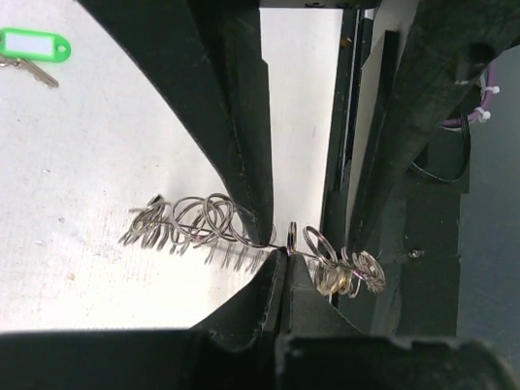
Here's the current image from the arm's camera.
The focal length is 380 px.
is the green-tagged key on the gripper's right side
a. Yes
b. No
b
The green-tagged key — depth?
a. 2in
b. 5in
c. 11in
c
